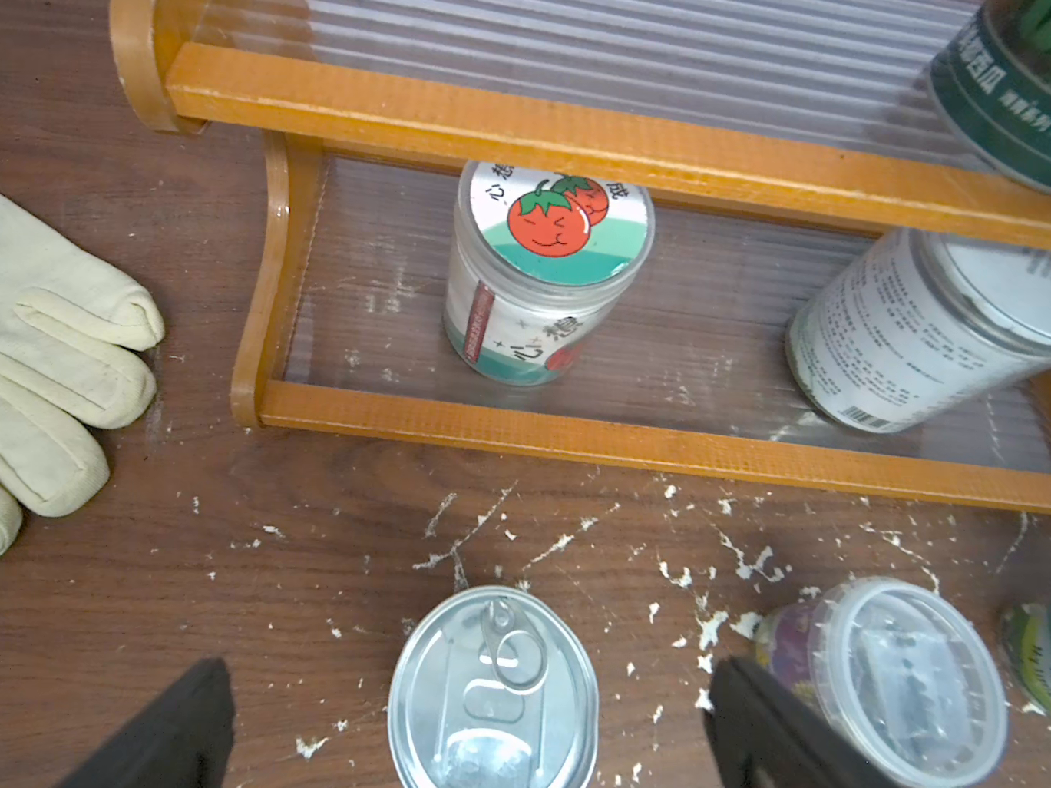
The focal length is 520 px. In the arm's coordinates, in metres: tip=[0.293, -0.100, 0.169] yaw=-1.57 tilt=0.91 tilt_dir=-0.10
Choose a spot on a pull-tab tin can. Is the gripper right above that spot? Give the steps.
Pull-tab tin can: at (494, 714)
Going straight down, the gripper lands at: (430, 667)
Offset right in the picture ≈ 0.023 m
Offset up in the picture ≈ -0.015 m
Picture right, in the arm's axes = (cos(yaw), sin(yaw)) = (cos(-1.57), sin(-1.57)) = (0.001, -1.000)
Picture up, in the arm's axes = (-sin(yaw), cos(yaw)) = (1.000, 0.001)
Move = offset right × picture right + offset up × picture up = 0.023 × (0.001, -1.000) + (-0.015) × (1.000, 0.001) = (-0.015, -0.023) m
New position = tip + move = (0.293, -0.100) + (-0.015, -0.023) = (0.278, -0.123) m
Distance to move = √((-0.015)² + (-0.023)²) = 0.027 m
Lined up (within 0.02 m)? 0.027 ≥ 0.02, so no
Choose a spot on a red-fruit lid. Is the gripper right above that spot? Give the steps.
Red-fruit lid: at (546, 272)
Going straight down, the gripper lands at: (430, 667)
Offset right in the picture ≈ 0.039 m
Offset up in the picture ≈ 0.130 m
Picture right, in the arm's axes = (cos(yaw), sin(yaw)) = (cos(-1.57), sin(-1.57)) = (0.001, -1.000)
Picture up, in the arm's axes = (-sin(yaw), cos(yaw)) = (1.000, 0.001)
Move = offset right × picture right + offset up × picture up = 0.039 × (0.001, -1.000) + 0.130 × (1.000, 0.001) = (0.130, -0.039) m
New position = tip + move = (0.293, -0.100) + (0.130, -0.039) = (0.423, -0.139) m
Distance to move = √(0.130² + (-0.039)²) = 0.136 m
Lined up (within 0.02 m)? 0.136 ≥ 0.02, so no
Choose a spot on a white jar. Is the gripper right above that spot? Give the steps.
White jar: at (950, 328)
Going straight down, the gripper lands at: (430, 667)
Offset right in the picture ≈ 0.214 m
Offset up in the picture ≈ 0.119 m
Picture right, in the arm's axes = (cos(yaw), sin(yaw)) = (cos(-1.57), sin(-1.57)) = (0.001, -1.000)
Picture up, in the arm's axes = (-sin(yaw), cos(yaw)) = (1.000, 0.001)
Move = offset right × picture right + offset up × picture up = 0.214 × (0.001, -1.000) + 0.119 × (1.000, 0.001) = (0.119, -0.214) m
New position = tip + move = (0.293, -0.100) + (0.119, -0.214) = (0.412, -0.314) m
Distance to move = √(0.119² + (-0.214)²) = 0.245 m
Lined up (within 0.02 m)? 0.245 ≥ 0.02, so no
